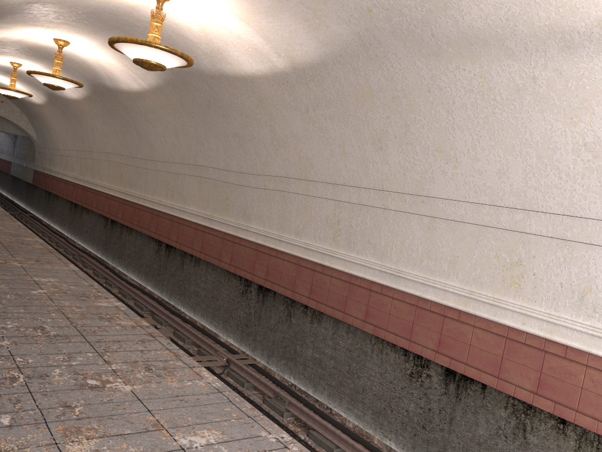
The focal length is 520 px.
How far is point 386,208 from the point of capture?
6.77m

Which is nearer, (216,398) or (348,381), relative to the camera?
(216,398)

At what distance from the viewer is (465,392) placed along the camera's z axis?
583 centimetres

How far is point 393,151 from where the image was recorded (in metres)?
6.40

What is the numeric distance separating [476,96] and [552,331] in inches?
94.5

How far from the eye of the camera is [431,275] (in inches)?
245

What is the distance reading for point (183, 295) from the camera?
11.3 m

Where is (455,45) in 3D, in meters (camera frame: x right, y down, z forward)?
(1.43, -1.67, 4.84)

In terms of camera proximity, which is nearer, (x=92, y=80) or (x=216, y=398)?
(x=216, y=398)

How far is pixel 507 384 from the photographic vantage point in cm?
537

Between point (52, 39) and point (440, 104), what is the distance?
8.09m

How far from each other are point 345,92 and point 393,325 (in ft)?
9.77

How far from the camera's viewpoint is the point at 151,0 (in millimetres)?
6676

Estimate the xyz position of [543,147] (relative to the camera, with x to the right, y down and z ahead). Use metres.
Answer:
(2.26, -0.73, 4.86)

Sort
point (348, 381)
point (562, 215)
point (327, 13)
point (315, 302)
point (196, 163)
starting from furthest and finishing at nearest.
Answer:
point (196, 163) > point (315, 302) > point (348, 381) > point (327, 13) > point (562, 215)

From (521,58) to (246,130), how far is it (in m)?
5.23

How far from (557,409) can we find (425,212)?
2.50 meters

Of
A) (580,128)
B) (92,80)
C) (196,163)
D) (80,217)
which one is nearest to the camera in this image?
(580,128)

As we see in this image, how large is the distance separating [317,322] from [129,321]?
2.79 meters

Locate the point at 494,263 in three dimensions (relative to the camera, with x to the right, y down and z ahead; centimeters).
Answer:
(207, 40, 559)

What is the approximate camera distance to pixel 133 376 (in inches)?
187

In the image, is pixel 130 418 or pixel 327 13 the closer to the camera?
pixel 130 418

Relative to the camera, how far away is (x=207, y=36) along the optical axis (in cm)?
733
